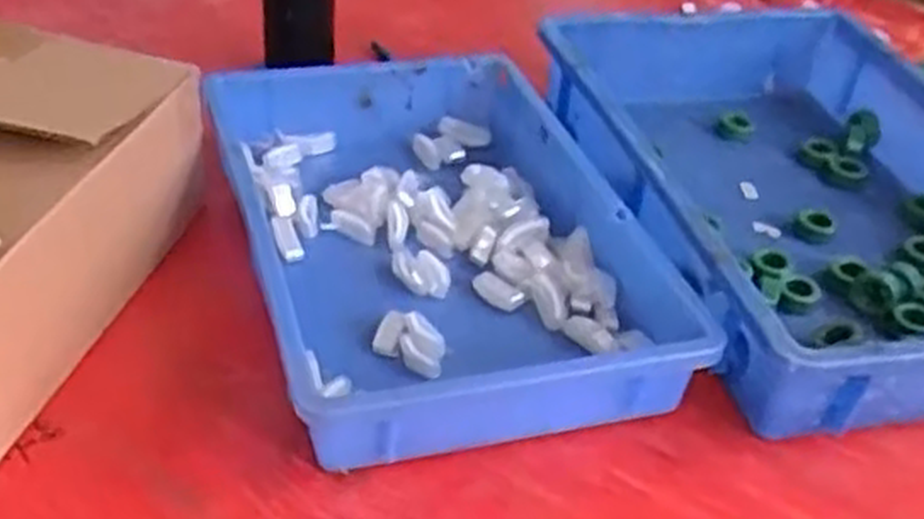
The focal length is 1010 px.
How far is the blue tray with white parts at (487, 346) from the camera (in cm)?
67.8
